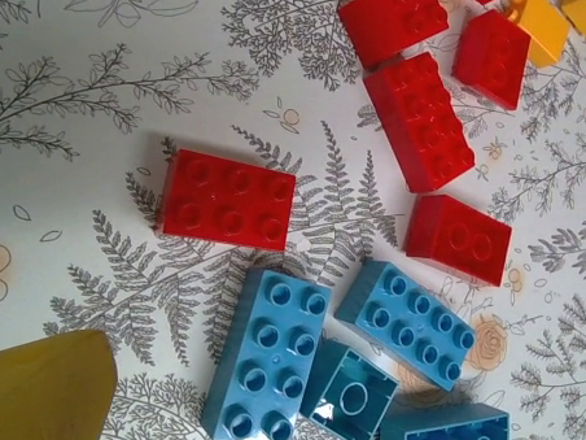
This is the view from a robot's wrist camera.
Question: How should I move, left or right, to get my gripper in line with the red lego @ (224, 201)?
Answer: Left.

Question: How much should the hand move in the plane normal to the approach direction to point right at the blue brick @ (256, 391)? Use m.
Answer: The gripper should go 0.038 m to the left and 0.084 m down.

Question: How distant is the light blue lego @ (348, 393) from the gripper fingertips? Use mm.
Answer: Around 135 mm, I'd say.

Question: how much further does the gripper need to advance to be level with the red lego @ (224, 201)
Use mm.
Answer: 97 mm more.

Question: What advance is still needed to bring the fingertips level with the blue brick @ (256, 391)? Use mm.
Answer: Something like 61 mm.

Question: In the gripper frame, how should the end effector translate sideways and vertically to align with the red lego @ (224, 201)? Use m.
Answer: The sideways and vertical offset from the gripper's axis to the red lego @ (224, 201) is 0.051 m to the left and 0.025 m down.

